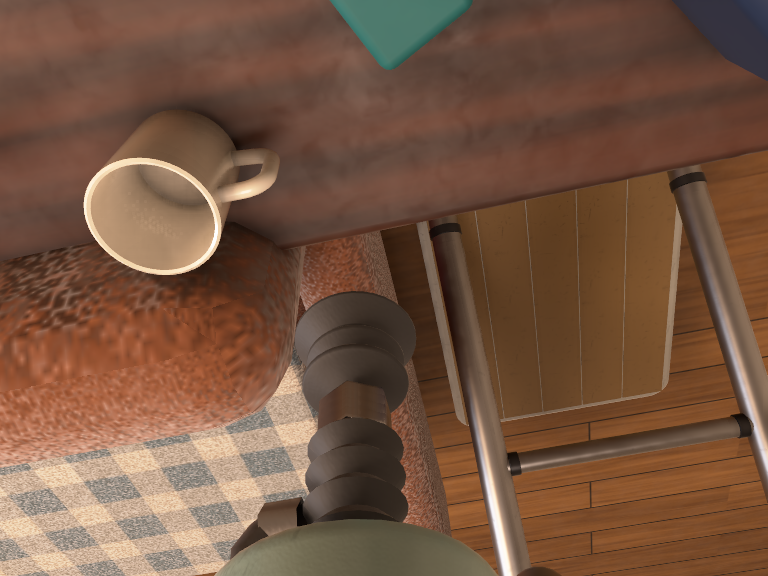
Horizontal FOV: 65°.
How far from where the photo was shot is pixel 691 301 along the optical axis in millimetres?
1483

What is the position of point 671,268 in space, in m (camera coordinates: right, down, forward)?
(0.597, -0.040, 1.251)

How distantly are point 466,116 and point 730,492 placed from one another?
199.7 centimetres

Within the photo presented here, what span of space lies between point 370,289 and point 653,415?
132.8cm

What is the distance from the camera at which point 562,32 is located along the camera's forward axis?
0.417m

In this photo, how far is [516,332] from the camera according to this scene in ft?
4.369

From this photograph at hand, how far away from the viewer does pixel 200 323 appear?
409 millimetres

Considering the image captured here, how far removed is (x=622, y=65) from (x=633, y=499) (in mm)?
1847

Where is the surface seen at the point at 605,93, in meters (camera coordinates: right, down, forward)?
(0.163, -0.143, 0.443)

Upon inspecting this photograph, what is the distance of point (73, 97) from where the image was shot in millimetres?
429

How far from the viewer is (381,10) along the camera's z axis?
1.174 feet

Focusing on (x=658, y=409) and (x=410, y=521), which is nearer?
(x=410, y=521)

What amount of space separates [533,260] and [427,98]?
83.3cm

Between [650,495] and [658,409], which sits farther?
[650,495]

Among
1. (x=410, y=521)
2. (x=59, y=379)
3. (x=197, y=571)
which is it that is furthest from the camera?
(x=197, y=571)

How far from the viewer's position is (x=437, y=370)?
1.581 metres

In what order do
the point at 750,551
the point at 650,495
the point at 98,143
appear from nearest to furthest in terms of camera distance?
the point at 98,143 < the point at 650,495 < the point at 750,551

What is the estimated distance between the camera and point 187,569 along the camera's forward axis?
3.687ft

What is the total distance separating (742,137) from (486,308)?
0.839 meters

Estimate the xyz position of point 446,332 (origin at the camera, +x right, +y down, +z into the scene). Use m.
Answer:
(0.138, 0.098, 1.326)

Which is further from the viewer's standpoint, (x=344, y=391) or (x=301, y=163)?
(x=301, y=163)

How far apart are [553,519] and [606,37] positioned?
6.158ft

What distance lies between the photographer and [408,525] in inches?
2.74
